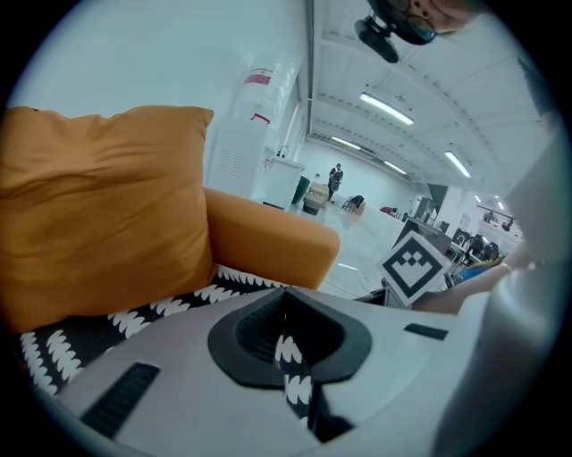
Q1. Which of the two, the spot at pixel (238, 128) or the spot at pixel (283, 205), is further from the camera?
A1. The spot at pixel (283, 205).

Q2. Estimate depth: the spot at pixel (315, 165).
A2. 4.324 m.

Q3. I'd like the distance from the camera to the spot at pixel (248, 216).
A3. 0.262 m.

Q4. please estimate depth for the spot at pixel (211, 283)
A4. 0.239 m.

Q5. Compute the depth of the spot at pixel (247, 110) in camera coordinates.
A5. 0.550 m.

